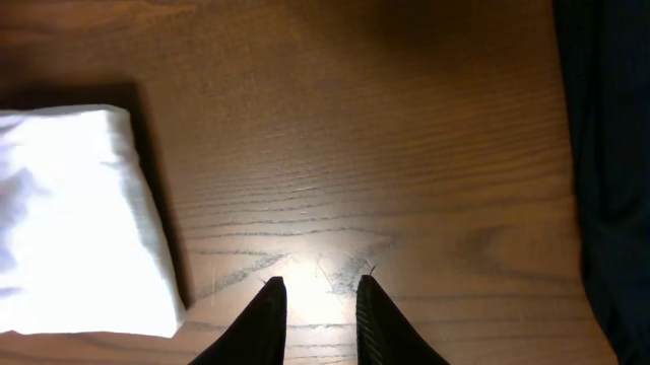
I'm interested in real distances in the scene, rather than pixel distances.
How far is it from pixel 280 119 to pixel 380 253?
0.12 meters

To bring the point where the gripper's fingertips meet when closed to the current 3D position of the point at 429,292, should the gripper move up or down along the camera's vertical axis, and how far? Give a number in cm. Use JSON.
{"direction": "down", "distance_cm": 4.9}

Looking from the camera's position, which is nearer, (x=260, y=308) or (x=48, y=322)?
(x=260, y=308)

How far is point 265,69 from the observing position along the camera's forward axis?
0.728 feet

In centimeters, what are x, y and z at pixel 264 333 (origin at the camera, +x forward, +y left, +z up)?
(6.4, 1.1, -3.0)

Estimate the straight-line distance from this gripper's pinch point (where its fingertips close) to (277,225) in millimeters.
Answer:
153

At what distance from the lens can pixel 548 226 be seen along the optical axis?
23.2 centimetres

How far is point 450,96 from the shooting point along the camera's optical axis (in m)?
0.22

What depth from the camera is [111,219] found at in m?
0.24

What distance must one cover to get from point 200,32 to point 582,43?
24.3 cm

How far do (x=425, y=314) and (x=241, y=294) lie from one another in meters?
0.14

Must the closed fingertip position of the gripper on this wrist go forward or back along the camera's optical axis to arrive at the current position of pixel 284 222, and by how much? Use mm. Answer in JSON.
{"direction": "forward", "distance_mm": 149}

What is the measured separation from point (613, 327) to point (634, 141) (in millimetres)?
131

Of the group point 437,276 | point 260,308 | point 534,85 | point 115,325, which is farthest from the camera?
point 115,325

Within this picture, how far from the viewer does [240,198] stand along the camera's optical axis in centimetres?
24.2

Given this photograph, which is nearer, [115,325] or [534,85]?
[534,85]

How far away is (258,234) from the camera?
0.25m

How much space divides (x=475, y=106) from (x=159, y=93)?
0.22 metres

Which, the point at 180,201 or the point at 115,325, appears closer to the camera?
the point at 180,201

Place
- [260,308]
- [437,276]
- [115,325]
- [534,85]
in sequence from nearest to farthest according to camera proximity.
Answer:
1. [260,308]
2. [534,85]
3. [437,276]
4. [115,325]

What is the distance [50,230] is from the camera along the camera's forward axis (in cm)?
25.5

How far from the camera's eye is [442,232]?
0.780 feet

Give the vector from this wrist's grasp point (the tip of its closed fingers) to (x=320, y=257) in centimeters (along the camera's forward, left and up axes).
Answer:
(15.3, 0.1, -2.2)

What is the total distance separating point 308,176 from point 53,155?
18.1cm

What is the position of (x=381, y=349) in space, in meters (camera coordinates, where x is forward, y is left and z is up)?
(0.062, -0.011, -0.032)

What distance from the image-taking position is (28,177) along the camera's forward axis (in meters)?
0.24

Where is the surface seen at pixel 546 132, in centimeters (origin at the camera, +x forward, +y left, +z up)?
(21.9, -15.1, 3.3)
